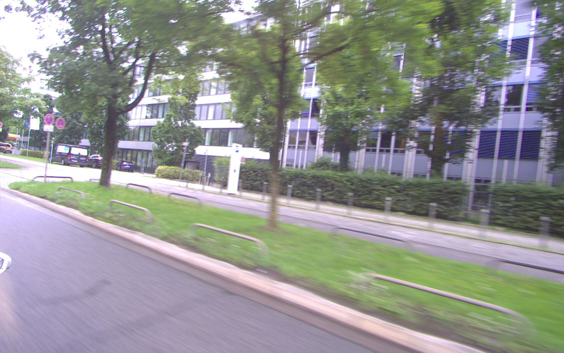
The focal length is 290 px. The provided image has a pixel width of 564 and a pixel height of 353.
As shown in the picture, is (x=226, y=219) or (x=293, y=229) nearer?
(x=293, y=229)

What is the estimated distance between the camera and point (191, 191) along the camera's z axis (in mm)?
15937

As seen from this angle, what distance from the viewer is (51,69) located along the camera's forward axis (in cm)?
996

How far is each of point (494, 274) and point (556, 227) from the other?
34.2ft

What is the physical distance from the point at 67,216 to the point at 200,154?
3148 cm

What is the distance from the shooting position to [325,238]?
6.99 meters

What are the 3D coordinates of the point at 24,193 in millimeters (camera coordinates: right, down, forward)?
(-8699, 295, 9738)

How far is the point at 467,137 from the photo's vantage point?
16733 mm

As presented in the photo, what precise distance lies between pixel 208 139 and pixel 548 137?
33.2 metres

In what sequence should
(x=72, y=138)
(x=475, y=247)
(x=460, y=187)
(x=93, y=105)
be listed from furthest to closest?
1. (x=72, y=138)
2. (x=460, y=187)
3. (x=93, y=105)
4. (x=475, y=247)

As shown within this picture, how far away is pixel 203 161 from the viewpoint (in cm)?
3807

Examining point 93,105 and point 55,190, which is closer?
point 55,190

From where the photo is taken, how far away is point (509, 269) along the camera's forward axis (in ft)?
19.6

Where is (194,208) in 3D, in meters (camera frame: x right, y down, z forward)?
(-2.96, 0.78, 9.69)

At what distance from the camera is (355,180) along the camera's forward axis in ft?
56.7

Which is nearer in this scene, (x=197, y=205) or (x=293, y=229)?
(x=293, y=229)

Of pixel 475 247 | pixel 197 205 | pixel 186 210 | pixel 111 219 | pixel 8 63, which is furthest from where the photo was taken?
pixel 8 63

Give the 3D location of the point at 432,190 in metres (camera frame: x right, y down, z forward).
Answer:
(7.60, 0.28, 14.77)

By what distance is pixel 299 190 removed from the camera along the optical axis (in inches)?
766

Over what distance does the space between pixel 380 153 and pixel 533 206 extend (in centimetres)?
1329

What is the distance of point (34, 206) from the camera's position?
27.4ft

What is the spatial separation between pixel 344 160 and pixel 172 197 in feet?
39.8

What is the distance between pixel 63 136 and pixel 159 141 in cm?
2683
